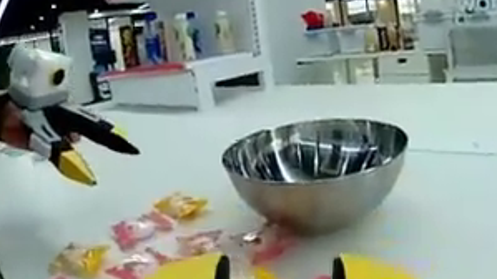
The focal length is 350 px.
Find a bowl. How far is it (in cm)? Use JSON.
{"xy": [328, 195], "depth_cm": 28.4}
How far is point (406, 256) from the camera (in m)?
0.280
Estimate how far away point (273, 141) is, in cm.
43.9
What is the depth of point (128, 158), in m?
0.705
